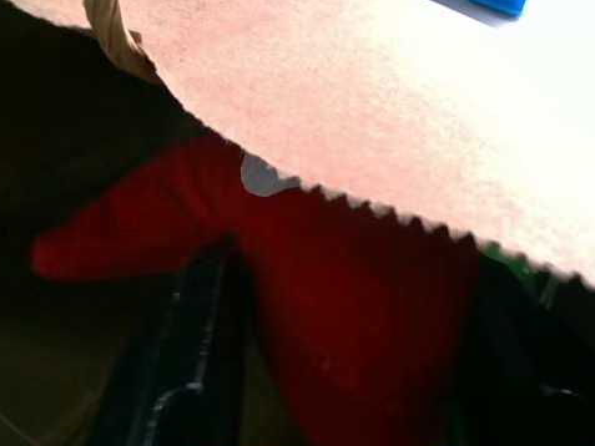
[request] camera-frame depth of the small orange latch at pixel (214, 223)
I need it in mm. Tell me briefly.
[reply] I don't see a small orange latch.
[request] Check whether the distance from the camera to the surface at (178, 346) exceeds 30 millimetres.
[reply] yes
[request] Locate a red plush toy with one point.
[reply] (361, 309)
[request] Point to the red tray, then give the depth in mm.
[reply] There isn't a red tray in this view.
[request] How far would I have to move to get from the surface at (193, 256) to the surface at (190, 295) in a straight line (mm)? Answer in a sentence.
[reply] The segment joining the surface at (193, 256) and the surface at (190, 295) has a length of 11 millimetres.
